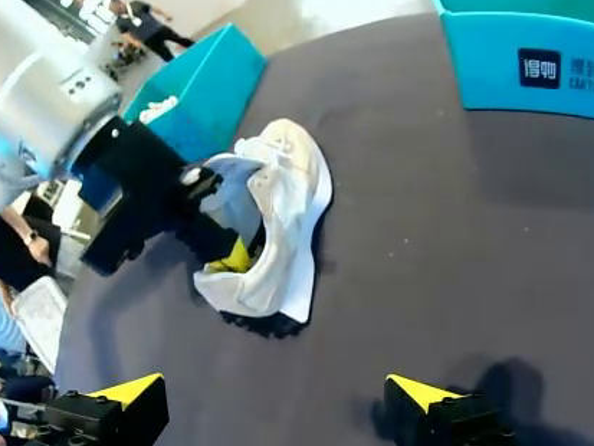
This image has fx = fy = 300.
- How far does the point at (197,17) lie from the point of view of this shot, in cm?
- About 450.4 cm from the camera.
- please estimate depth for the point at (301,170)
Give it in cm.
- Depth: 35.6 cm.
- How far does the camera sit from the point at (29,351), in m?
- Roughly 2.070 m from the viewpoint.
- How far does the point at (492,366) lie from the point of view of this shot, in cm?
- Maybe 20.1 cm.
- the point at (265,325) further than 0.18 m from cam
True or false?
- True.
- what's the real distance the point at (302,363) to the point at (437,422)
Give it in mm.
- My estimate is 251 mm.
